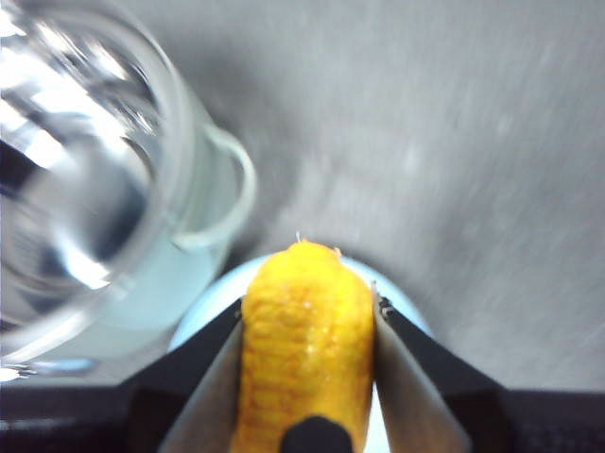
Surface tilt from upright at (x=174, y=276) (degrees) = 2
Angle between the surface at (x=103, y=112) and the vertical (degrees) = 31
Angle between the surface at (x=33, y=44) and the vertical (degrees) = 9
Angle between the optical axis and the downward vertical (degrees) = 14
